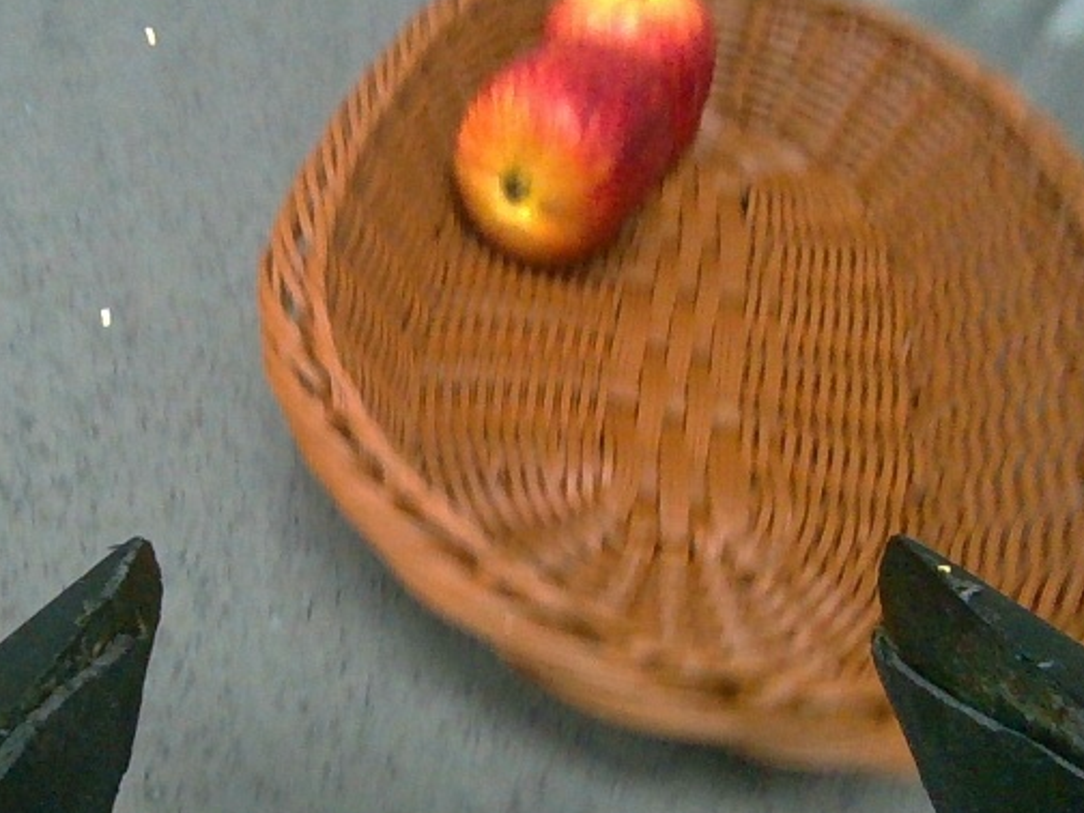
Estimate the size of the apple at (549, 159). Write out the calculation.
Real size ≈ 7.4 cm
Opposite edges: (485, 238), (631, 60)
Apparent size = sqrt((631 - 485)^2 + (238 - 60)^2) = 230 px
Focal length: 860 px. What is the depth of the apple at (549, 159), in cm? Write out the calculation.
Distance = focal length * real size / apparent size = 860 * 7.4 / 230 = 27.7 cm
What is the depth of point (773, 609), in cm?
21.8
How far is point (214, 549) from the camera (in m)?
0.227
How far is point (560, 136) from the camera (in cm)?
26.3
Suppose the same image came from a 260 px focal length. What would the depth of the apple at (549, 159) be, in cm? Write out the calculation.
Distance = focal length * real size / apparent size = 260 * 7.4 / 230 = 8.4 cm
